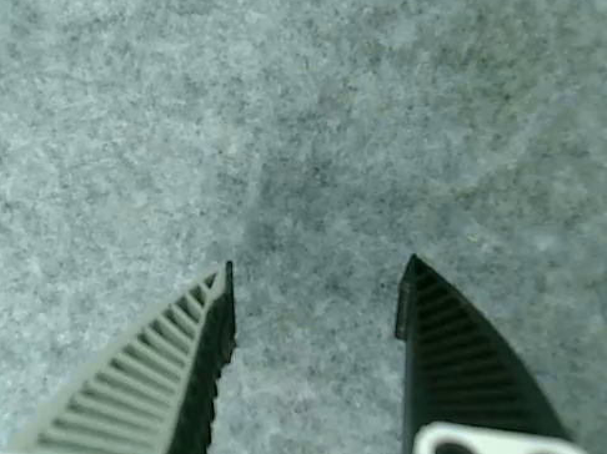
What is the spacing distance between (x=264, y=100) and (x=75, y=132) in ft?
0.127

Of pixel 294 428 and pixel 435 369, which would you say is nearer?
pixel 435 369

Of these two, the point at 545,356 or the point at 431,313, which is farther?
the point at 545,356

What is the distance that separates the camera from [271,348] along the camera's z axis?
0.124 meters

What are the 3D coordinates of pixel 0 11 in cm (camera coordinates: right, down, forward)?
(-5.9, -4.2, 10.8)

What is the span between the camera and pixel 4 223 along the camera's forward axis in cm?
11.7

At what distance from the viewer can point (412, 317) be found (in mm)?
100

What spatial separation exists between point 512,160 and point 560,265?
0.080 ft

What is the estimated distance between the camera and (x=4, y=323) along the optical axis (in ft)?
0.399

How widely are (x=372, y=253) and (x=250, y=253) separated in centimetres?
2.6

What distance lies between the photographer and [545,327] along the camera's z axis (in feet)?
0.408

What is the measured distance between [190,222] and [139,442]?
5.1 cm

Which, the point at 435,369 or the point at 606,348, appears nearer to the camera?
the point at 435,369

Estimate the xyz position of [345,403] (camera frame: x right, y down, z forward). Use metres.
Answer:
(0.009, 0.039, 0.127)

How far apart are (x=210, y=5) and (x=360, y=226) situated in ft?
0.176

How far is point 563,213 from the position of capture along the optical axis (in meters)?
0.120

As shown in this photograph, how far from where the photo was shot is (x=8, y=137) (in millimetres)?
113

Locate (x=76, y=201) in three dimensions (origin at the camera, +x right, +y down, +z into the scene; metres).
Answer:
(-0.047, -0.005, 0.116)

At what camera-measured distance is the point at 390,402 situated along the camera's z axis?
128mm

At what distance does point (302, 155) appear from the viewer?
115 millimetres
